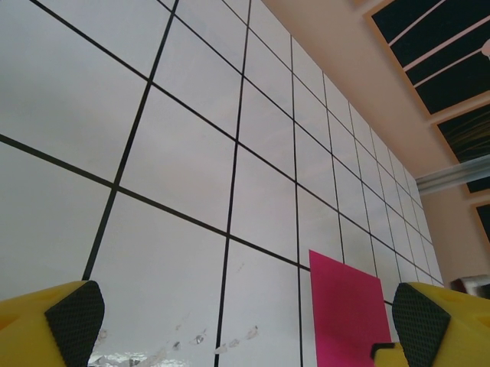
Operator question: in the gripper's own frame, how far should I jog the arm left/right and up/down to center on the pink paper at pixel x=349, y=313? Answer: 12.2 cm right, 22.0 cm down
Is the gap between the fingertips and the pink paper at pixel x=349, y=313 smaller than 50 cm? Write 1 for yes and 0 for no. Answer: 1
